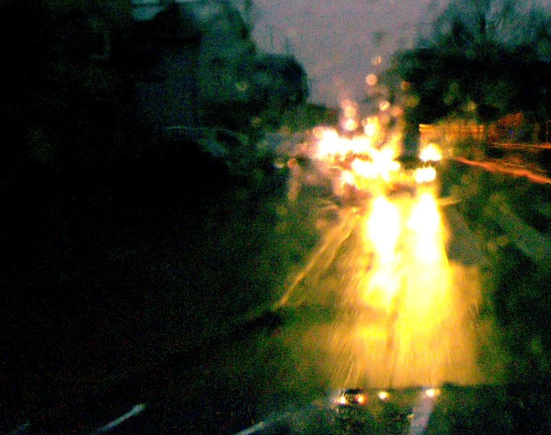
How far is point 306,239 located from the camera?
8.40 m

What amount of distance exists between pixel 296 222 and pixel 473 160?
1716cm

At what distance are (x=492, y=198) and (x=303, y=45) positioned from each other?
18.8 feet

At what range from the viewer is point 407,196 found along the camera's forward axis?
1499 centimetres

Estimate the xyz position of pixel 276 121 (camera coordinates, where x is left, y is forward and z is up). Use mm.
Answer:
(-3, 40482, 7681)

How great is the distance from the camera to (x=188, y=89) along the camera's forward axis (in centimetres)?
2567

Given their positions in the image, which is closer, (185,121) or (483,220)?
(483,220)

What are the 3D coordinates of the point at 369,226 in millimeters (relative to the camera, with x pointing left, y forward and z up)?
(-1727, 9285, -216)

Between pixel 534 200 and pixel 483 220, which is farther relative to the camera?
pixel 534 200

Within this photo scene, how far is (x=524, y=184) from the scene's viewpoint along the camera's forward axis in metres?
13.2

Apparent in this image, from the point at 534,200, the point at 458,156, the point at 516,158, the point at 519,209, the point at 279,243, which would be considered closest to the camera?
the point at 279,243

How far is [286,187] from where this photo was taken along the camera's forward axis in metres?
16.6

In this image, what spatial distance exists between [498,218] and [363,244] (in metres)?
2.88

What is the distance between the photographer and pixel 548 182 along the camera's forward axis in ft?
42.7

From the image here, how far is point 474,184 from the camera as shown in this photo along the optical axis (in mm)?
14266

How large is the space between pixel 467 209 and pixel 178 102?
1913 centimetres

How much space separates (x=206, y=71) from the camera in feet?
83.9

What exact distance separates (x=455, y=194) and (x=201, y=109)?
638 inches

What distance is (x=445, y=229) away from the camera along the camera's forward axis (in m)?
8.15

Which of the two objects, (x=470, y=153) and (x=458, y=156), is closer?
(x=470, y=153)

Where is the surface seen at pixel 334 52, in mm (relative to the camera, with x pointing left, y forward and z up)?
(-1172, 10329, 3532)

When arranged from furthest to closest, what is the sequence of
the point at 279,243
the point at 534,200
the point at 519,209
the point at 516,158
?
the point at 516,158 > the point at 534,200 > the point at 519,209 > the point at 279,243

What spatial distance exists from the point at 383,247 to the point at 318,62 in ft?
16.0
